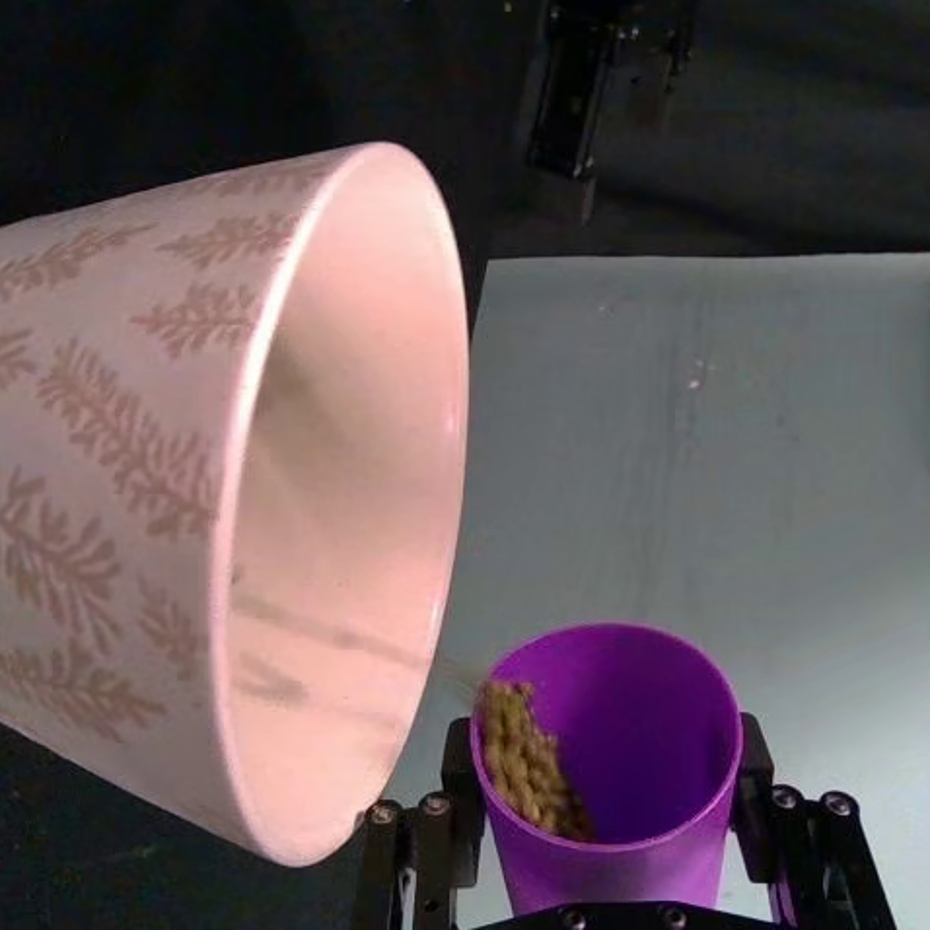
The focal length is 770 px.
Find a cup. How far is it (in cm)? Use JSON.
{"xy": [197, 384], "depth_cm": 9.3}
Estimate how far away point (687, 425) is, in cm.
83.9
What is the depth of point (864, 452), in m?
0.814
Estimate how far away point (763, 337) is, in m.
0.872
